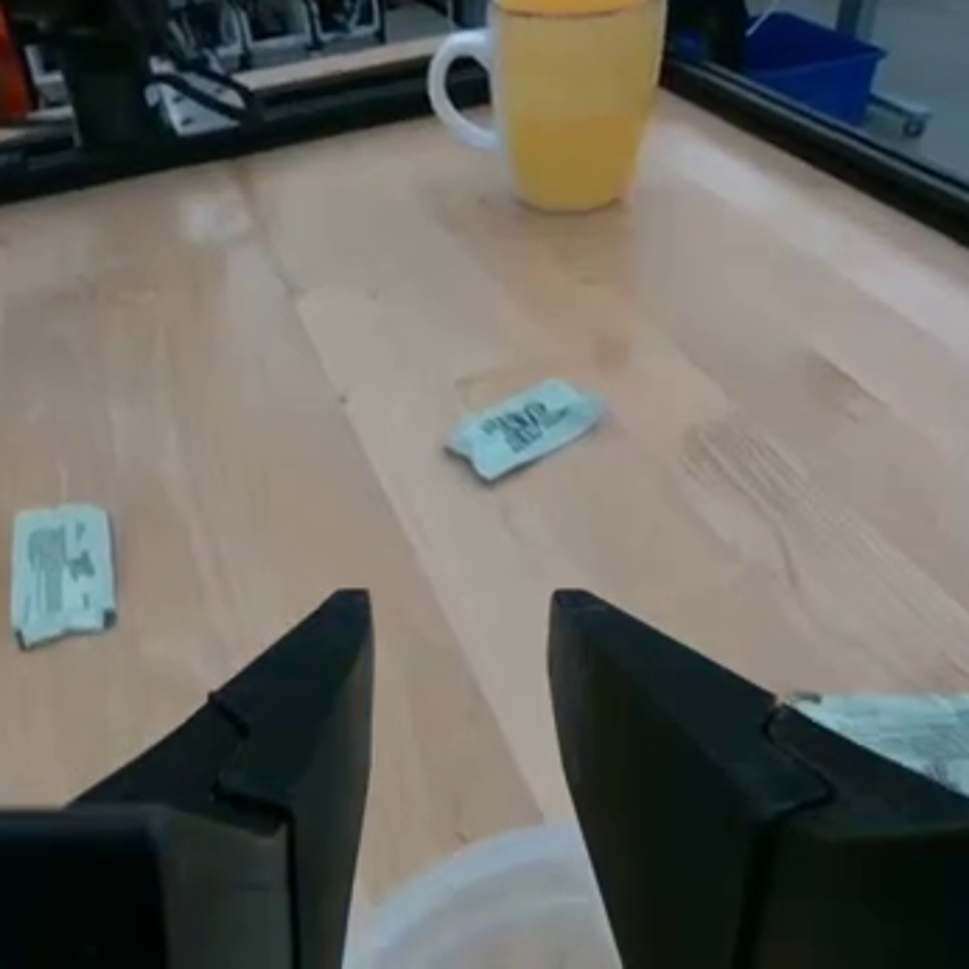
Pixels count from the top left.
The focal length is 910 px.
The depth at the orange-yellow mug is forty-one centimetres.
The gripper is lined up with the orange-yellow mug once it moves eight centimetres right and nine centimetres up.
To reach the pale green packet near x=511, y=435, the hand has to go right.
The forward offset of the pale green packet near x=511, y=435 from the gripper's fingertips along the gripper's axis is twenty-two centimetres.
